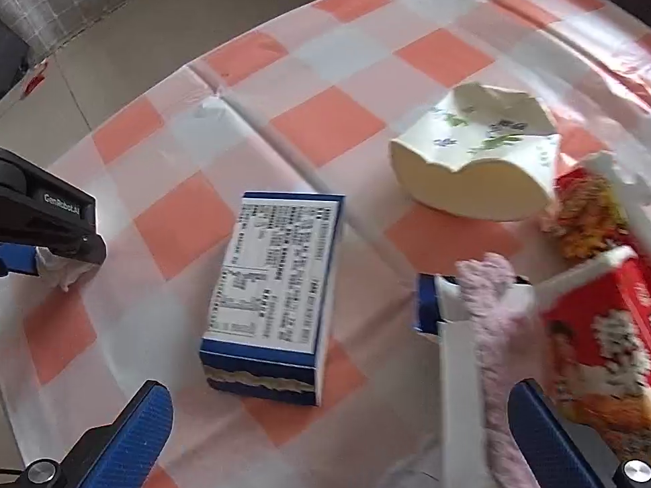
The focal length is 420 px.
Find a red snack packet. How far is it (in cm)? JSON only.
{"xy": [619, 363], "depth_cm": 11.0}
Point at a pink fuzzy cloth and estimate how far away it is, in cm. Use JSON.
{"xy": [493, 325], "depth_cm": 14.6}
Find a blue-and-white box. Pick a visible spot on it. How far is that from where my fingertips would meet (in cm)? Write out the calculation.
Where the fingertips would meet: at (346, 385), depth: about 12.9 cm
Blue-and-white box: at (276, 296), depth: about 19.2 cm
Ahead = object depth - fingertip depth = 19.2 - 12.9 = 6.3 cm
Right of the fingertips: about -3.2 cm
Down from the fingertips: about -2.5 cm
Distance = sqrt(ahead^2 + right^2 + down^2) = sqrt(6.3^2 + (-3.2)^2 + (-2.5)^2) = 7.5 cm
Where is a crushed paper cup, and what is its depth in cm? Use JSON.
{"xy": [478, 162], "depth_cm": 18.1}
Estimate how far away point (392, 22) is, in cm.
29.9
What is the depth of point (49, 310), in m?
0.22
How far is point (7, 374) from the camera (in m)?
0.21
